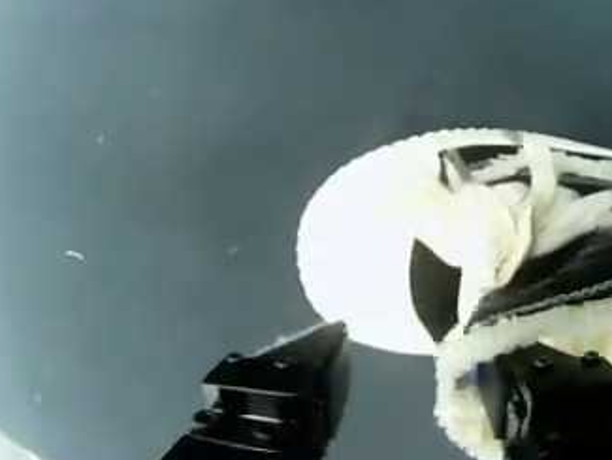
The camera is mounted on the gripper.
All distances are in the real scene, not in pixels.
The segment joining pixel column 181, row 21 and pixel column 486, row 108 has a length of 0.170 meters.
Pixel column 147, row 74 appears at a camera distance of 0.197 meters.
The distance from pixel column 302, row 159 to pixel column 437, row 68 is 0.080 meters.
From where the picture was taken, pixel column 230, row 25 is about 0.187 meters away.
Measured from the camera, pixel column 302, row 159 is 0.190 meters away.
Pixel column 287, row 193 lies at roughly 0.193 meters from the camera.
Pixel column 181, row 21 sits 0.191 meters from the camera.
The image puts pixel column 486, row 108 at a depth of 0.173 meters.
